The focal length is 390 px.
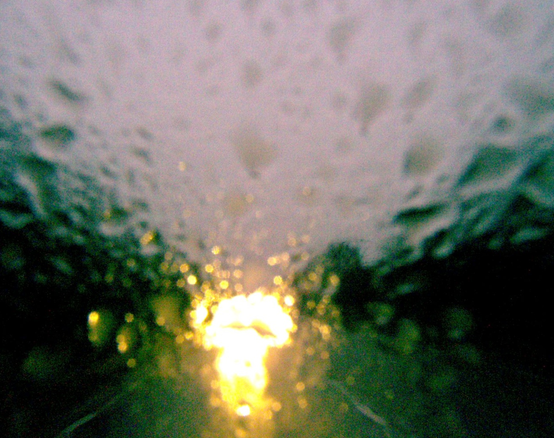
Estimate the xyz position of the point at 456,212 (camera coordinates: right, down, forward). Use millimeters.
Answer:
(10331, -176, 23937)

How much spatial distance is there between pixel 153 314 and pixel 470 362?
959 inches

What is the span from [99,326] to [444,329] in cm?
1687

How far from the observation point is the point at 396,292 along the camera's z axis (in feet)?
100

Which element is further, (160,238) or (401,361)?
(160,238)

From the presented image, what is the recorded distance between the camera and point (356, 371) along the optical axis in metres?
8.77

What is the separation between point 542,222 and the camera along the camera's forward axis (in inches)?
683

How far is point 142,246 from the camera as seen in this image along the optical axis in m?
64.3

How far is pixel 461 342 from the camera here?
14713 mm

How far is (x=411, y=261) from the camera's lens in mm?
28612

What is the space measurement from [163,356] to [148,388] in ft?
17.4

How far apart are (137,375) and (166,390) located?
2.35 m

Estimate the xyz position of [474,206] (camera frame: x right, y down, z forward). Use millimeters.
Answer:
(8822, -419, 18697)

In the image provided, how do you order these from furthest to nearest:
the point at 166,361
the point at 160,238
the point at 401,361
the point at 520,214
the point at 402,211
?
the point at 160,238 → the point at 402,211 → the point at 520,214 → the point at 166,361 → the point at 401,361

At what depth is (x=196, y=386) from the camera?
7.22 meters

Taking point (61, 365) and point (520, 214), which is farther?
point (520, 214)

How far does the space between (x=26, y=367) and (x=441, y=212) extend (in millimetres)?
22325

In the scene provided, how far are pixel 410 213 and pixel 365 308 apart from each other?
9818 millimetres

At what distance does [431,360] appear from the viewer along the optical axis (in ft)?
33.1

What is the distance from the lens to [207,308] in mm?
54692

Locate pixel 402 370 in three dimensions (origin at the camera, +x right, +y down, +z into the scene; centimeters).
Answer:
(297, 356, 883)

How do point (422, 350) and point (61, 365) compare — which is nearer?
point (422, 350)

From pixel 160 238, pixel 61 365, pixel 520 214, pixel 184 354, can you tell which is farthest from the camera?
pixel 160 238
